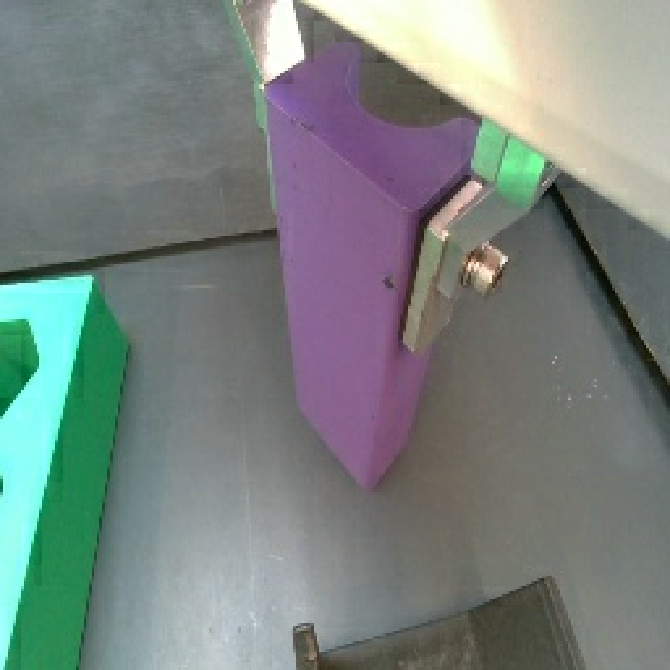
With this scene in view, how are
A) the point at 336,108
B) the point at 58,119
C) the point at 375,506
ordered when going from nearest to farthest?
the point at 336,108 → the point at 375,506 → the point at 58,119

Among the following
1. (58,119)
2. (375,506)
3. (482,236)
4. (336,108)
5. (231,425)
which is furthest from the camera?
(58,119)

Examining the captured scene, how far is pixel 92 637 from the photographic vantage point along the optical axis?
0.19 meters

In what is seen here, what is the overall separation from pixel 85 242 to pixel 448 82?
290mm

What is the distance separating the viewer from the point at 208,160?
0.29 meters

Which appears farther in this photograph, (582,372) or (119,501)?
(582,372)

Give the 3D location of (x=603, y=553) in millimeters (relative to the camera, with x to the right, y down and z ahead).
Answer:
(140, 82, 205)

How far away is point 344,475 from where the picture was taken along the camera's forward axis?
226 mm

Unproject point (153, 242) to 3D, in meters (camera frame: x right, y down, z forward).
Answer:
(-0.125, -0.052, 0.294)

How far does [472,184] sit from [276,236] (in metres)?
0.21

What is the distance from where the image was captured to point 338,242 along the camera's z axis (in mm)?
133

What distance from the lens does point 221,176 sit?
291 millimetres

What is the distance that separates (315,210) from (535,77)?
8.0 cm

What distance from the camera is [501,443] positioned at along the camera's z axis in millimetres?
233

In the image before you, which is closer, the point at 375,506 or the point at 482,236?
the point at 482,236

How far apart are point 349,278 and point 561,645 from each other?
0.444 feet

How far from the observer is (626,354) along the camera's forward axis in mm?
258

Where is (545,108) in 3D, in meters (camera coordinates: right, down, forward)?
(0.035, -0.028, 0.065)

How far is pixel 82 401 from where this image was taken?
20.7 centimetres

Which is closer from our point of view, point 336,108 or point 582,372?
point 336,108

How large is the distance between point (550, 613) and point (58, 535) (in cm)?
21.0

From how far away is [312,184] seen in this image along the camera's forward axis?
0.13m

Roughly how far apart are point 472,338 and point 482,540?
97 millimetres
